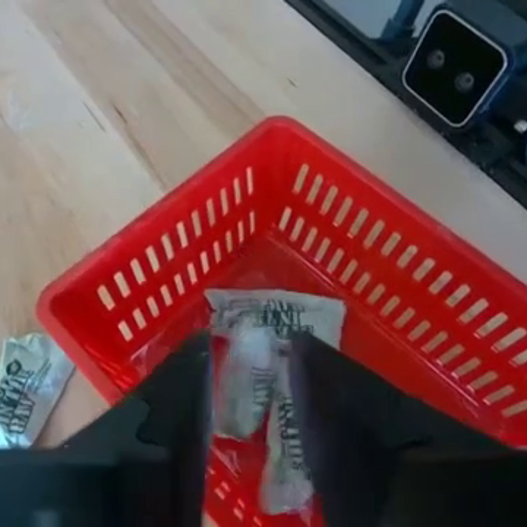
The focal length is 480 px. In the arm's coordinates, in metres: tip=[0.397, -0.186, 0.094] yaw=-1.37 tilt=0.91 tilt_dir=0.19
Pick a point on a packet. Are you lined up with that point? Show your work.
Packet: pixel (37, 368)
Spot straight below the gripper: (238, 422)
Offset right in the image ~ -0.076 m
Offset up in the image ~ 0.023 m
Image right, in the arm's axes = (cos(yaw), sin(yaw)) = (cos(-1.37), sin(-1.37)) = (0.199, -0.980)
Image up, in the arm's axes = (-sin(yaw), cos(yaw)) = (0.980, 0.199)
Move = offset right * image right + offset up * image up = -0.076 * (0.199, -0.980) + 0.023 * (0.980, 0.199) = (0.007, 0.079) m
Target = tip + move = (0.397, -0.186) + (0.007, 0.079) = (0.404, -0.107) m
Distance to move = sqrt(0.007**2 + 0.079**2) = 0.079 m
Lined up (within 0.02 m)? 0.079 >= 0.02, so no
